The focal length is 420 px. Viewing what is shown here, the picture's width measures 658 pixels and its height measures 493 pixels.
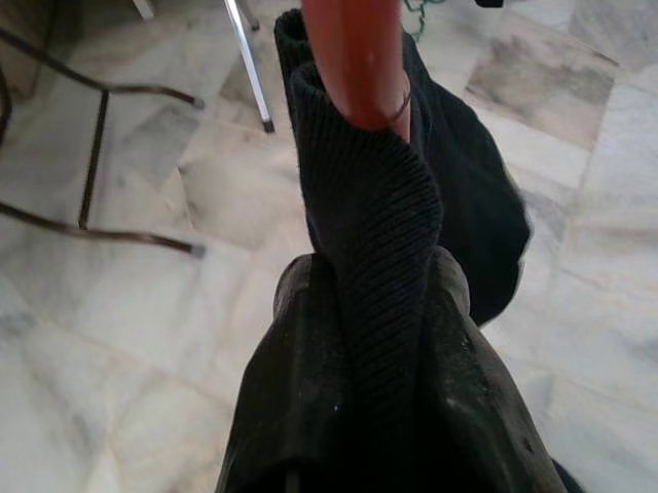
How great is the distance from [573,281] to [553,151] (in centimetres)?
29.2

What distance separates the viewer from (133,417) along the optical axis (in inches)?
28.44

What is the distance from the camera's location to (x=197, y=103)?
1.07m

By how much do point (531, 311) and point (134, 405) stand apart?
0.72 metres

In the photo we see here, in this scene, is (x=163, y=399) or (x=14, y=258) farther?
(x=14, y=258)

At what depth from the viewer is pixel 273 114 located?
3.332ft

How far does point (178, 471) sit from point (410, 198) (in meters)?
0.77

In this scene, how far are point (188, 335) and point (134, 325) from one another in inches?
4.62

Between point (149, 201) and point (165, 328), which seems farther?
point (149, 201)

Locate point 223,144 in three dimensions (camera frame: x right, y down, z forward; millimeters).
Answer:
(-263, -241, 989)

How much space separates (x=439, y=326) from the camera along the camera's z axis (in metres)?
0.06

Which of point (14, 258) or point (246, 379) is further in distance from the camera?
point (14, 258)

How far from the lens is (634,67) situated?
0.94 meters

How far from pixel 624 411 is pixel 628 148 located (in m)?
0.53

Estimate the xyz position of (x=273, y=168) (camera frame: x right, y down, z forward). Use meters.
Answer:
(-0.133, -0.170, 0.930)

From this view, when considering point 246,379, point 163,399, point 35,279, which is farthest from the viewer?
point 35,279

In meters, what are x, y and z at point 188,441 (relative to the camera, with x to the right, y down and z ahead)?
(-0.244, 0.332, 0.691)

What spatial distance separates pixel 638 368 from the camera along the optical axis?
658mm

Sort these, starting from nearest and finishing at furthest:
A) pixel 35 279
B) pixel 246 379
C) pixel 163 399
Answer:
pixel 246 379 < pixel 163 399 < pixel 35 279

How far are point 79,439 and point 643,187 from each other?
115.2cm

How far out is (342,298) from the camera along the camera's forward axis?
6.2 centimetres

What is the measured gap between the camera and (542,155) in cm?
86.0

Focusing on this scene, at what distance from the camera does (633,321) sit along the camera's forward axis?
69.2cm
